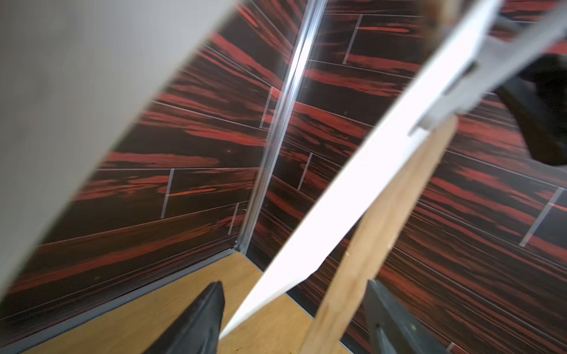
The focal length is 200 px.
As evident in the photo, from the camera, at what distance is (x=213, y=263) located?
55.8 cm

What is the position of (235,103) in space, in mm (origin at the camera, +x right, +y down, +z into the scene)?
(-122, -157, 439)

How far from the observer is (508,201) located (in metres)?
0.352

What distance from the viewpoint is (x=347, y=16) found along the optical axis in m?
0.472

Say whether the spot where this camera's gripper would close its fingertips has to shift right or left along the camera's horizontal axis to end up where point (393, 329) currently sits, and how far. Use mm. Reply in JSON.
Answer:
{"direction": "right", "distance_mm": 38}

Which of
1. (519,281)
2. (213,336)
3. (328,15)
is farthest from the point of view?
(328,15)

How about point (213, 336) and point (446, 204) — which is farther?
point (446, 204)

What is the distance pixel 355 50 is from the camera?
0.467 m

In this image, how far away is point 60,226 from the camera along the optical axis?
0.285 meters

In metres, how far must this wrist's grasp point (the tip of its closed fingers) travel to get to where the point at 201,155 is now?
0.394

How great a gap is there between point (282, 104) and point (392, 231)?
474 millimetres

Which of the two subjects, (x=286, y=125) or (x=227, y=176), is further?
(x=286, y=125)

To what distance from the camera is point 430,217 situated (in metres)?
0.412

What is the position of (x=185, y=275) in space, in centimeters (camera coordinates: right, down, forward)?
(-26.1, 22.4, 49.4)

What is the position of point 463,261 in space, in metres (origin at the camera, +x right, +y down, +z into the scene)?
(0.338, 0.150, 0.388)

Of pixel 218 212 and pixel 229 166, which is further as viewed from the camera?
pixel 218 212

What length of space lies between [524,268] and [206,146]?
0.632 m

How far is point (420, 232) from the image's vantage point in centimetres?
42.1

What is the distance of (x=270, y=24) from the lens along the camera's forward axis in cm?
43.0

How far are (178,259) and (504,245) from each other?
2.254 ft

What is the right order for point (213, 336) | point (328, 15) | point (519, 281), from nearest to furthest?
point (213, 336), point (519, 281), point (328, 15)

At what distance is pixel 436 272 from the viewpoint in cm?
41.1

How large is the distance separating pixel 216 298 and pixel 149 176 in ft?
1.172

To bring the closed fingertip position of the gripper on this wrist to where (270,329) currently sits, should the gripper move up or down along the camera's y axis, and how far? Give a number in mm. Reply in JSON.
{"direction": "down", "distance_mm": 267}

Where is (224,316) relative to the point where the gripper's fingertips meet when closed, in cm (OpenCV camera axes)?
(-14.5, 23.2, 34.1)

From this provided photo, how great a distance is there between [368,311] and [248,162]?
49.6cm

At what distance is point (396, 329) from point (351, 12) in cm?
58.7
